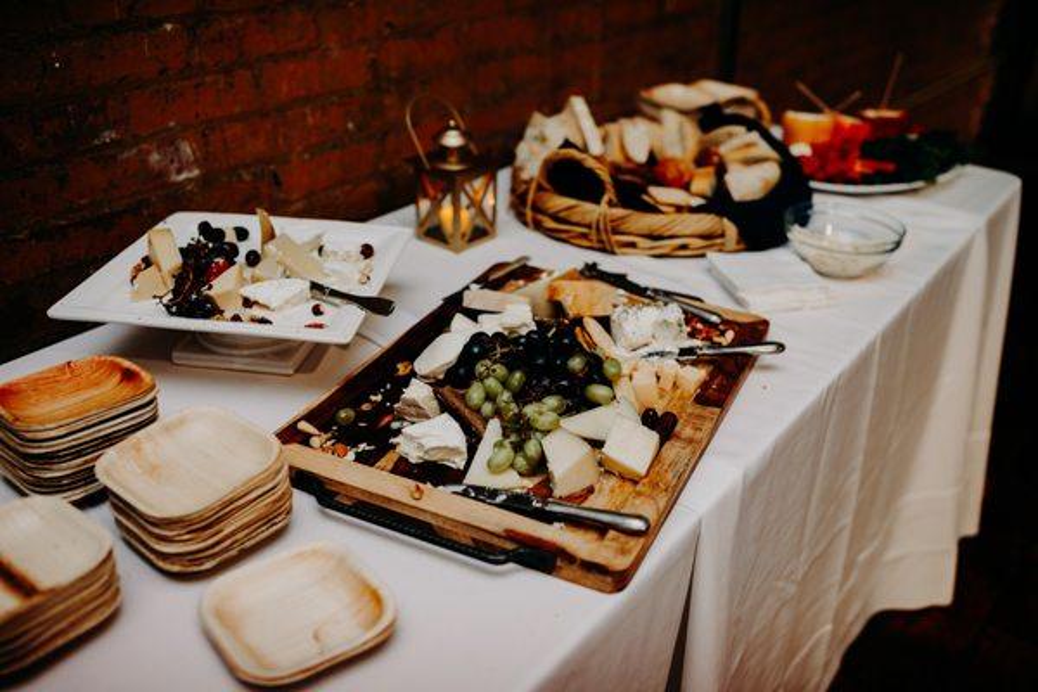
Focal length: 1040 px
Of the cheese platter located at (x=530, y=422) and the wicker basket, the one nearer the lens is the cheese platter.
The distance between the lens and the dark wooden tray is 89.0 centimetres.
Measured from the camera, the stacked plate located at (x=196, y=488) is 87.0 centimetres away.
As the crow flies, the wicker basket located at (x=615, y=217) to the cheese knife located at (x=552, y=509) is 64.0 centimetres.
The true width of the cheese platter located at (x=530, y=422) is 30.8 centimetres.
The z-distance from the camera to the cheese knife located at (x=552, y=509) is 89.9 centimetres.
